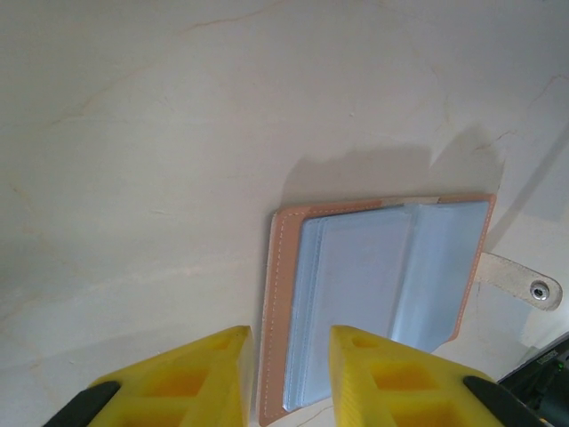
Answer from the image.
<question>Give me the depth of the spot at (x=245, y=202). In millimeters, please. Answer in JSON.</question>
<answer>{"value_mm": 128}</answer>
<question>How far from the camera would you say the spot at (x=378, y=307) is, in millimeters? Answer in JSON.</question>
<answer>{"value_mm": 175}</answer>
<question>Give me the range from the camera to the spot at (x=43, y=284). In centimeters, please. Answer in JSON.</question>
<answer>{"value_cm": 10.1}</answer>
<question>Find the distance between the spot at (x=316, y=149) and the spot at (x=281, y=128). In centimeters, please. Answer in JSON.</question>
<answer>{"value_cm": 1.8}</answer>
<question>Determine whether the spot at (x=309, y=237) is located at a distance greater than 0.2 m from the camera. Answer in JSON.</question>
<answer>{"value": false}</answer>
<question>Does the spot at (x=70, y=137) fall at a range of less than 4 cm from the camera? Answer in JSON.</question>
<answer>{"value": false}</answer>
